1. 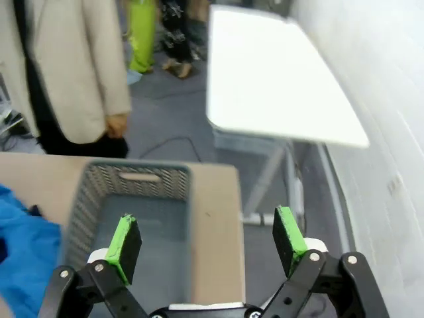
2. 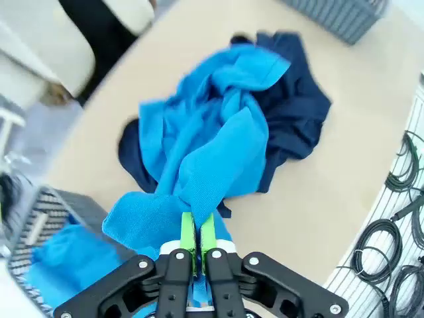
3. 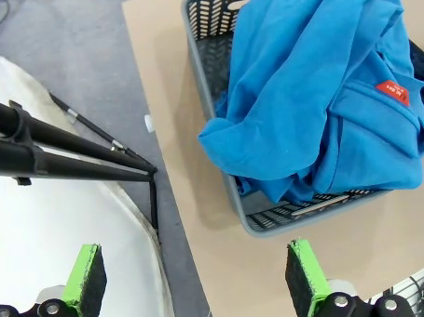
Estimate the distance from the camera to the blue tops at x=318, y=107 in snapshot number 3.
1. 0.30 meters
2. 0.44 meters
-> 1
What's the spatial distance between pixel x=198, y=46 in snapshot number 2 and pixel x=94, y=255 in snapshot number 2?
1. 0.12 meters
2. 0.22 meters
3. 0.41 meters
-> 3
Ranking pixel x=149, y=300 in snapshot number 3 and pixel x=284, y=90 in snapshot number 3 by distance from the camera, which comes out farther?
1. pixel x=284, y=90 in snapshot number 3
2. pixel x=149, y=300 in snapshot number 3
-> 2
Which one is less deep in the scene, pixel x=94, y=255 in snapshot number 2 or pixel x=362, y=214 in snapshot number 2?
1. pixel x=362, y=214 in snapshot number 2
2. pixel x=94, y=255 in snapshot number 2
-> 2
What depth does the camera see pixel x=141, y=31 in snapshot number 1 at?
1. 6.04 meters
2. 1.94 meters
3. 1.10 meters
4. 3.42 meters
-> 2
